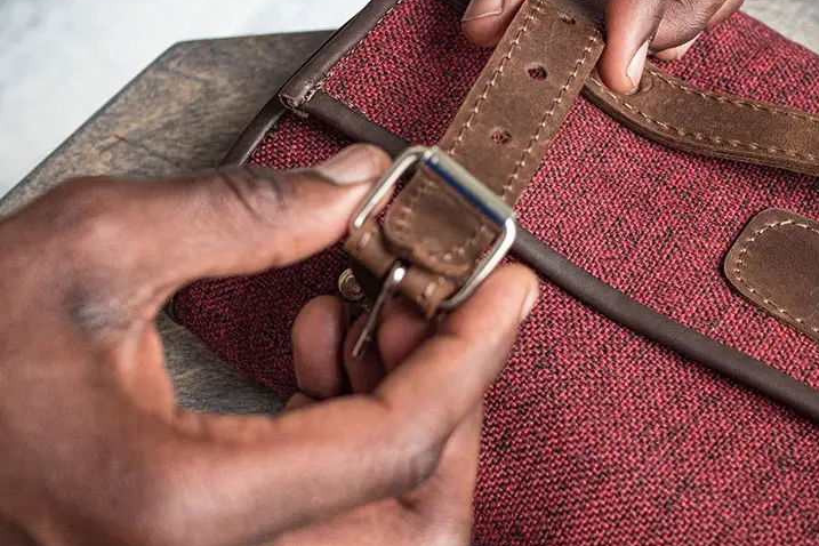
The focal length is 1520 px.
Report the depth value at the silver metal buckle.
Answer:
35.9 centimetres
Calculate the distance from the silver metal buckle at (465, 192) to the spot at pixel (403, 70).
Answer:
8.2 centimetres
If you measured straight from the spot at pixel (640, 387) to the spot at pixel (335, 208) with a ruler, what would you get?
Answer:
10.0 centimetres
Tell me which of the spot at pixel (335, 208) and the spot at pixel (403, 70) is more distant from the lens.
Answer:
The spot at pixel (403, 70)
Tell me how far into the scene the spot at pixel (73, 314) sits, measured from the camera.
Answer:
32.6 centimetres
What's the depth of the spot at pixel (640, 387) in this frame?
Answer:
39.5 centimetres
